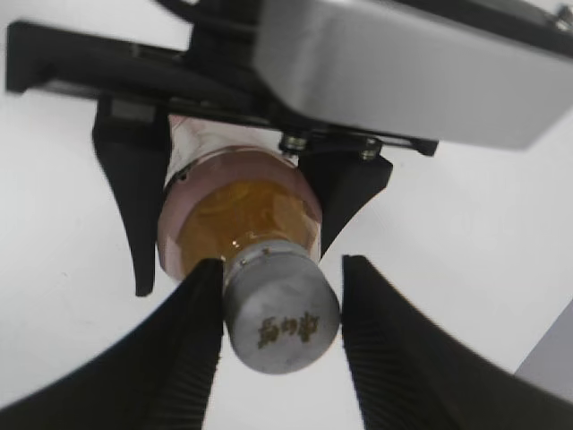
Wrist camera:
**whats the distance gripper tips -> the grey-marked cap near (282,318)
In cm, please. No need to be exact. Tell me briefly.**
Close to 2 cm.

